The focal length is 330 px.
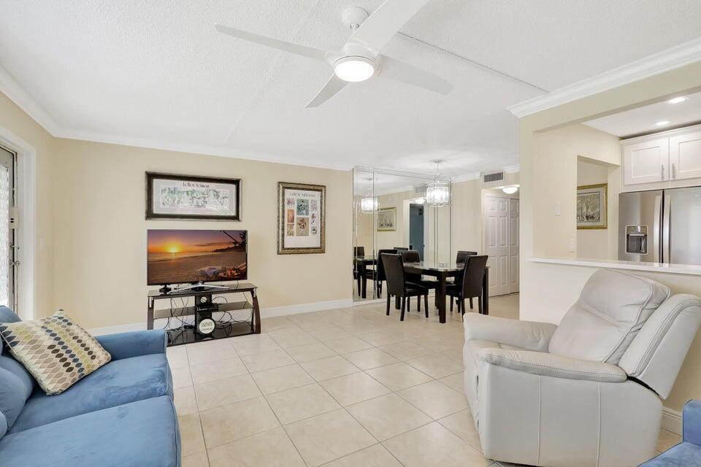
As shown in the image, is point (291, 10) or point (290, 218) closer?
point (291, 10)

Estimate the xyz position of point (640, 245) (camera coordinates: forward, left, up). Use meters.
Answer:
(3.45, -3.01, -0.13)

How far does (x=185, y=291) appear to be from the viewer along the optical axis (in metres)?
3.83

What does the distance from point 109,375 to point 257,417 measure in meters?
0.91

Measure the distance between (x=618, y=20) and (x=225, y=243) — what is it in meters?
3.99

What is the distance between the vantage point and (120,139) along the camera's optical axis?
3.87 meters

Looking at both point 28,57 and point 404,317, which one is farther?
point 404,317

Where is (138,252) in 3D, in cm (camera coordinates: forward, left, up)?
(400, 256, -22)

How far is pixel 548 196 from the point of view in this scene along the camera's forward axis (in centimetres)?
302

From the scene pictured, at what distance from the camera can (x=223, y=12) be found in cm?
171

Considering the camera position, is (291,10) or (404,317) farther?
(404,317)

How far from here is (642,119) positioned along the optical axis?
10.3 ft

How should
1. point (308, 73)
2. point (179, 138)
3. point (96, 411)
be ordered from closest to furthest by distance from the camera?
point (96, 411) < point (308, 73) < point (179, 138)

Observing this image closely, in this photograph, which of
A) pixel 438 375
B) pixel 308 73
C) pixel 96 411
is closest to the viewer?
pixel 96 411

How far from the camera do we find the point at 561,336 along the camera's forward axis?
2.06 metres

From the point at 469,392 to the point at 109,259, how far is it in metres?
4.03

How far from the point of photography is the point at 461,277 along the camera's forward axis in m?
4.69

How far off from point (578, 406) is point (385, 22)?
1959 millimetres

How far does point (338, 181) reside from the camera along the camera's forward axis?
533 cm

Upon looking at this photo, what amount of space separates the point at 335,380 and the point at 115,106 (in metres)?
3.08

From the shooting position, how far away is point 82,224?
3.74 m

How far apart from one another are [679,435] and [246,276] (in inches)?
159

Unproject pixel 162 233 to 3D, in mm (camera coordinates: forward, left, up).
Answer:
(3791, 2151, 4)
